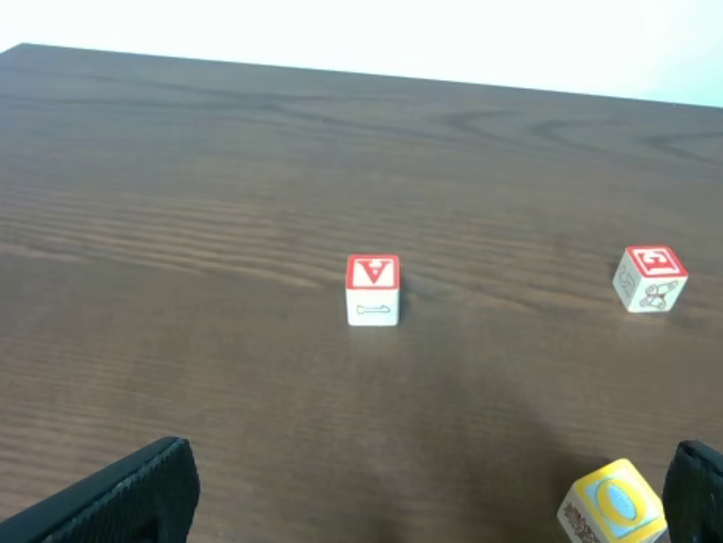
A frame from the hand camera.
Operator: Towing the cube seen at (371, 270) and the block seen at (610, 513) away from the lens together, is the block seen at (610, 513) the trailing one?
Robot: yes
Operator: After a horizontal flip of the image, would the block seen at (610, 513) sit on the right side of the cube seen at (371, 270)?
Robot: no
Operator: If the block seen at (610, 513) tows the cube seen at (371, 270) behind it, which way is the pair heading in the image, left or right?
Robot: right
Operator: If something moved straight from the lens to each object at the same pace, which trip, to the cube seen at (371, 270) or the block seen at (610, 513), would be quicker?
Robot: the block
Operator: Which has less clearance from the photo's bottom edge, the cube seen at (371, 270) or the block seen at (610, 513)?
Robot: the block
